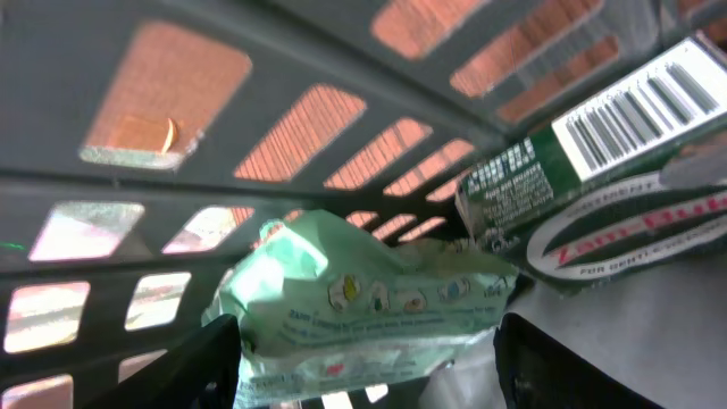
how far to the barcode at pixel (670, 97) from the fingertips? 8.7 centimeters away.
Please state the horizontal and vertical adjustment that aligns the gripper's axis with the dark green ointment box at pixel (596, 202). 5.7 centimeters right and 3.4 centimeters up, then it's aligned.
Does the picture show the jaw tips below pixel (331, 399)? No.
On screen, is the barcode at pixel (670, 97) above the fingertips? Yes.
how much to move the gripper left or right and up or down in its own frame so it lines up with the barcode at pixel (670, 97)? To center the barcode at pixel (670, 97) on the tool axis, the gripper moves 6.4 centimeters right and 5.9 centimeters up.
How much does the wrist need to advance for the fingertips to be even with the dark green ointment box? Around 0.9 centimeters forward.
